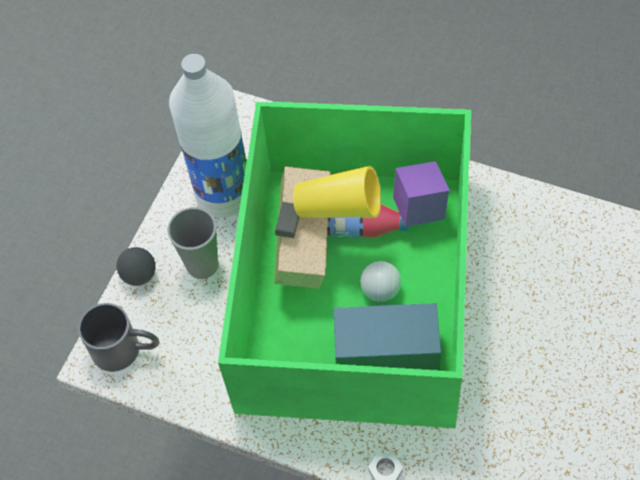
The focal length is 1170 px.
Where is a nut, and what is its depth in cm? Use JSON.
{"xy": [385, 459], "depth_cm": 152.5}
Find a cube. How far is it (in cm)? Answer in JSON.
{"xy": [420, 194], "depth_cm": 161.9}
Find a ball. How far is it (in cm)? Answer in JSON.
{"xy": [380, 281], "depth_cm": 161.0}
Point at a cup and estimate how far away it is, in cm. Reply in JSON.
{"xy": [194, 234], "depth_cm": 167.5}
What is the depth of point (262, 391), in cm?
150.5
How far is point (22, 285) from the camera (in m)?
2.396
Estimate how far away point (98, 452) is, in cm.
220.6
